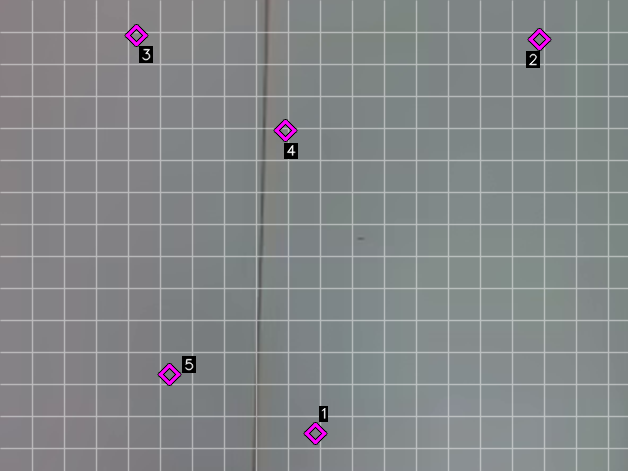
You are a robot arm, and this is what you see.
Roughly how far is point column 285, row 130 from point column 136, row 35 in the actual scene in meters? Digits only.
0.103
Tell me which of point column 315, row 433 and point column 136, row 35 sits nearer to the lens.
point column 136, row 35
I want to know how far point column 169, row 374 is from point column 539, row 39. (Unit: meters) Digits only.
0.358
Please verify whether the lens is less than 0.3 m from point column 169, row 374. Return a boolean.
False
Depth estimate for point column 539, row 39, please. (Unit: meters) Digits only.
0.816
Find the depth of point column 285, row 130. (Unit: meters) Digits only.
0.644
